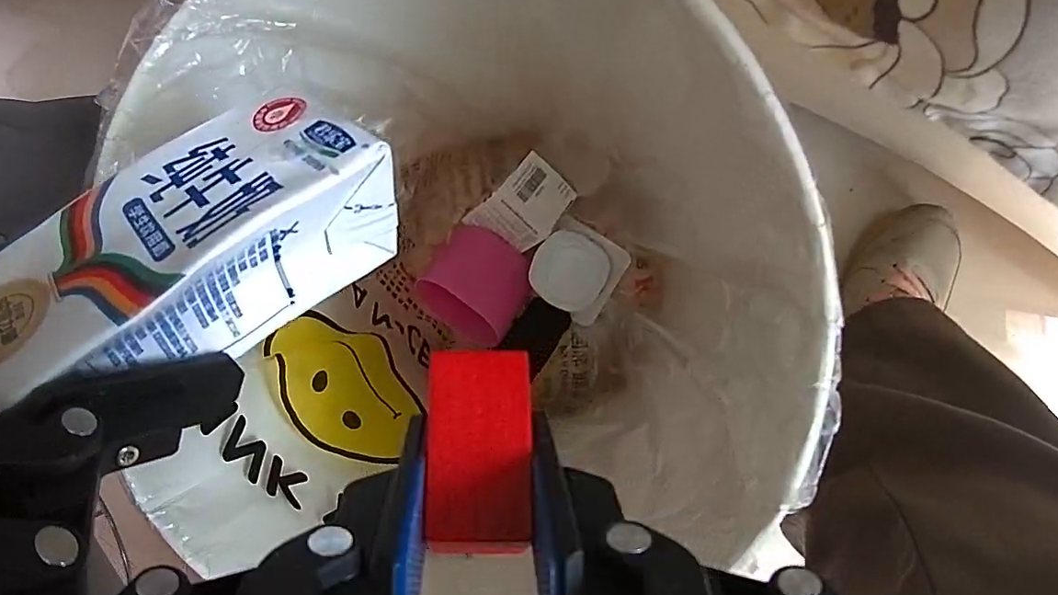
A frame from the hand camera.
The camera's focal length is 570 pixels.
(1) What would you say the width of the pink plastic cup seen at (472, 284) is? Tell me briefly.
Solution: I'd say 6.8cm.
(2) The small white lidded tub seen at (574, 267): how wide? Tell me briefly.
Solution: About 5.4cm across.
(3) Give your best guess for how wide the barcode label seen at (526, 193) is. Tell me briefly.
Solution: Roughly 5.6cm.
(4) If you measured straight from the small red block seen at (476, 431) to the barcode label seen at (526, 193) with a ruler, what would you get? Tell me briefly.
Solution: Roughly 26.1cm in a straight line.
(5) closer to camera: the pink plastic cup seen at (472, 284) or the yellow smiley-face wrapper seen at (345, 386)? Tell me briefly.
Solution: The yellow smiley-face wrapper is closer.
